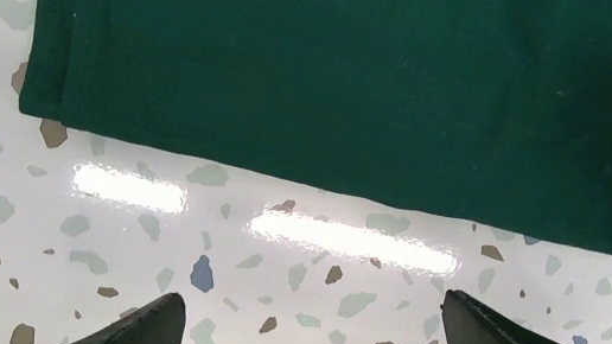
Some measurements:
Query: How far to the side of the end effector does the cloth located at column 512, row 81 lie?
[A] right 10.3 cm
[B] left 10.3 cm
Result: [A]
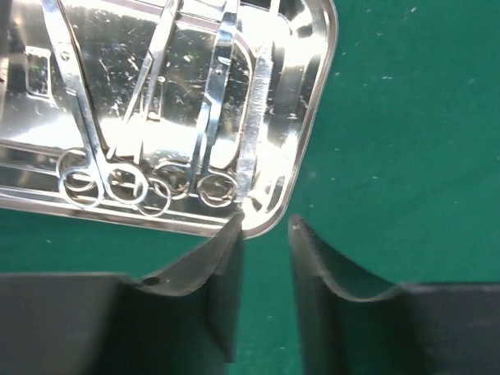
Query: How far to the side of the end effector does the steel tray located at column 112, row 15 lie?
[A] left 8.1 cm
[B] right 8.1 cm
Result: [A]
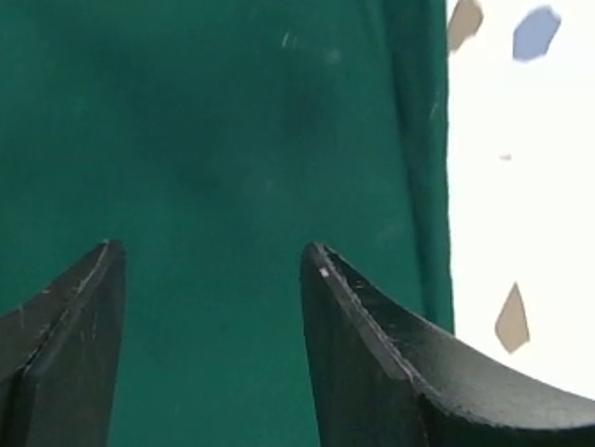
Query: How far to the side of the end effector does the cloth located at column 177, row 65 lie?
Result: Left 0.9 cm.
